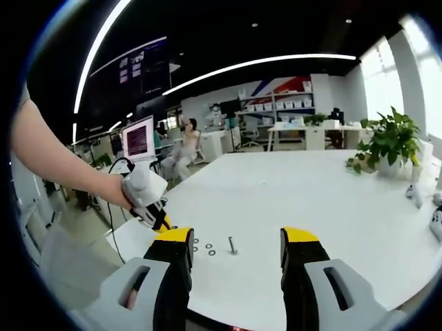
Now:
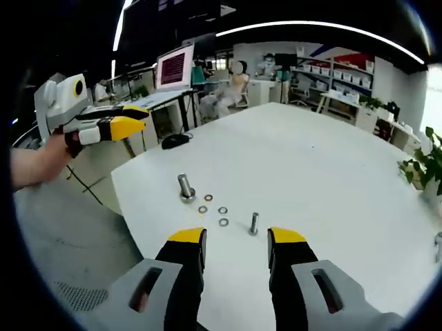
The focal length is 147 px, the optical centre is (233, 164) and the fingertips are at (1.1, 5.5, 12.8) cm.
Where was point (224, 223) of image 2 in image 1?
[212, 253]
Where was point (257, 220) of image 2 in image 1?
[233, 242]
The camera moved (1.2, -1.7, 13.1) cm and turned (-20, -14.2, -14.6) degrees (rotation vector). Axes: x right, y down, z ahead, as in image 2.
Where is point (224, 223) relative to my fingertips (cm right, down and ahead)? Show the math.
Same point in image 1: (212, 253)
Lens distortion: too large to triangulate
Depth by eye ≈ 26.1 cm
Right of the camera ≈ -1.7 cm
Down from the camera ≈ 11.1 cm
From the fingertips = (right, down, depth) - fingertips = (-1.7, 11.1, 26.1) - (1.1, 5.5, 12.8) = (-2.8, 5.6, 13.3) cm
If I closed now, would that point be between the fingertips? no
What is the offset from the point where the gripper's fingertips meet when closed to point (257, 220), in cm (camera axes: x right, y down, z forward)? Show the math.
Same point in image 1: (233, 242)
Lens distortion: too large to triangulate
Depth by eye ≈ 21.4 cm
Right of the camera ≈ 3.7 cm
Down from the camera ≈ 8.6 cm
From the fingertips = (right, down, depth) - fingertips = (3.7, 8.6, 21.4) - (1.1, 5.5, 12.8) = (2.6, 3.1, 8.6) cm
If I closed now, would that point be between the fingertips? no
